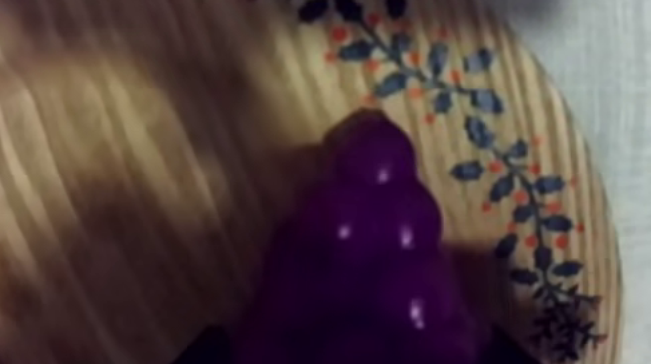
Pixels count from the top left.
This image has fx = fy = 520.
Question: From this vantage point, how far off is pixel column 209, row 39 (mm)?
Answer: Roughly 130 mm

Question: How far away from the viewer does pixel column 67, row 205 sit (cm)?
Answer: Roughly 14.5 cm

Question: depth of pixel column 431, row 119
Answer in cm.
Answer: Roughly 13.2 cm

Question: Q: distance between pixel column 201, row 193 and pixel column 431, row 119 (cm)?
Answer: Roughly 6.6 cm

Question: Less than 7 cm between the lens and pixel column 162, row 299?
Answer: Nope

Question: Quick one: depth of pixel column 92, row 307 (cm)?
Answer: Roughly 15.5 cm

